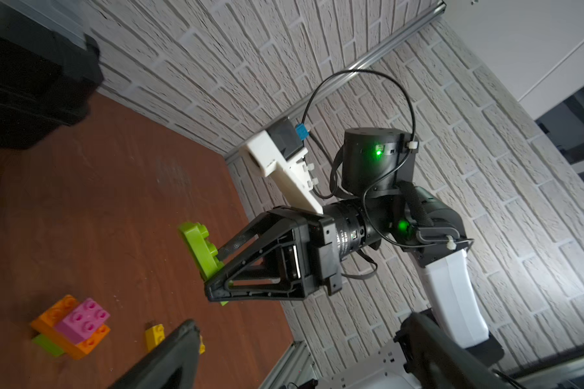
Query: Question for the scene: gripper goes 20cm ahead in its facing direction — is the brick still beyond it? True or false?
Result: False
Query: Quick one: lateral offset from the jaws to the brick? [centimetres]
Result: Left: 8.2cm
